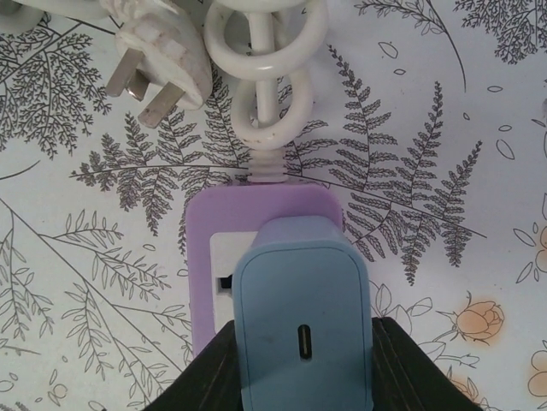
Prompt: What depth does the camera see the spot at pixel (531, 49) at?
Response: 13.1 centimetres

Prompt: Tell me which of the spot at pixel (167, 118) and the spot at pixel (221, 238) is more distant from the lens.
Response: the spot at pixel (167, 118)

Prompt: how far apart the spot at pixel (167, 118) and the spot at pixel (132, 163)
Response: 2.2 centimetres

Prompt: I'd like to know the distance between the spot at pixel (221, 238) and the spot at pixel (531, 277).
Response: 12.3 centimetres

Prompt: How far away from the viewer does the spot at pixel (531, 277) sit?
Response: 13.8 centimetres

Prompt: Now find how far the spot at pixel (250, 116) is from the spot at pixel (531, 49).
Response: 11.0 centimetres

